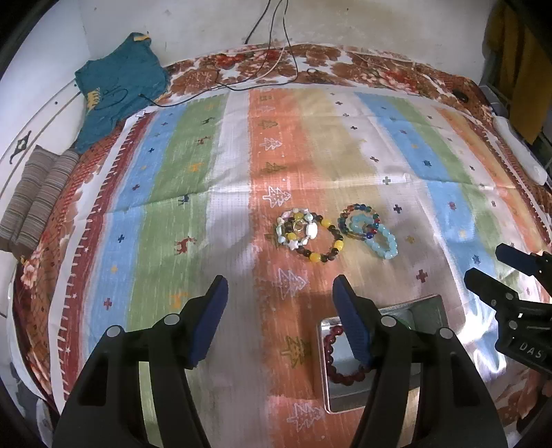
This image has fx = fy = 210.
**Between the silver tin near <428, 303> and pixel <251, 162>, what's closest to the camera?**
Going with the silver tin near <428, 303>.

